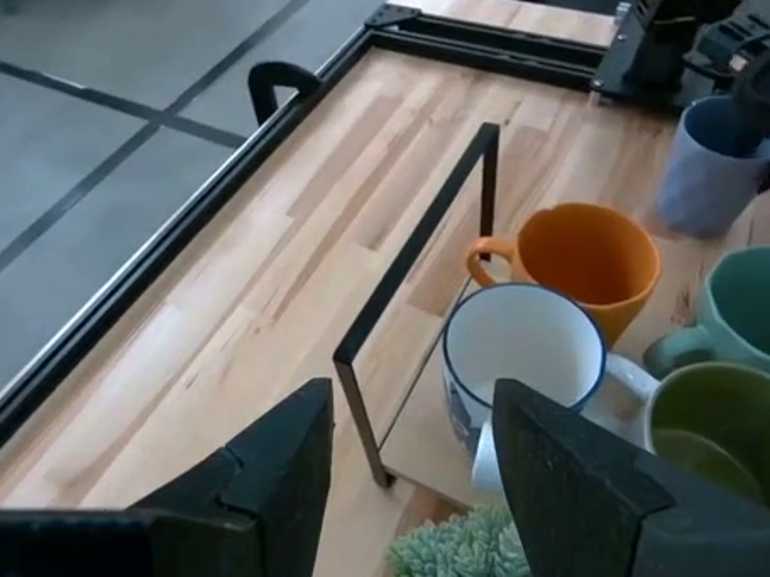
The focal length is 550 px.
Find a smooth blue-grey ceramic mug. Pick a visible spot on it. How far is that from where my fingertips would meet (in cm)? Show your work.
Where the fingertips would meet: pixel (421, 405), depth ≈ 11.0 cm
Smooth blue-grey ceramic mug: pixel (696, 170), depth ≈ 46.7 cm
Forward = object depth - fingertip depth = 46.7 - 11.0 = 35.7 cm
Right of the fingertips ≈ 26.9 cm
Down from the fingertips ≈ -13.9 cm
Distance = √(forward² + right² + down²) = √(35.7² + 26.9² + (-13.9)²) = 46.8 cm
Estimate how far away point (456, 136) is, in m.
0.640
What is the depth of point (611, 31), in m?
0.730
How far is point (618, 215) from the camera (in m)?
0.356
